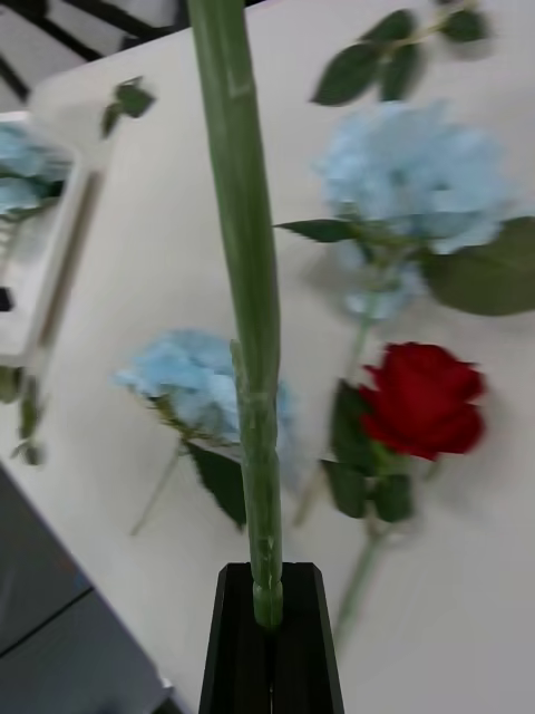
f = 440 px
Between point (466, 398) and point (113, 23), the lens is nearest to point (466, 398).
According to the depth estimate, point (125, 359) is 0.567 m from the camera.
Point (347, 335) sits 0.365 m from the camera.
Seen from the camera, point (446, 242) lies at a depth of 0.254 m.
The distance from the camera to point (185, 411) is 0.382 m.
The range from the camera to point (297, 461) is 0.378 m.
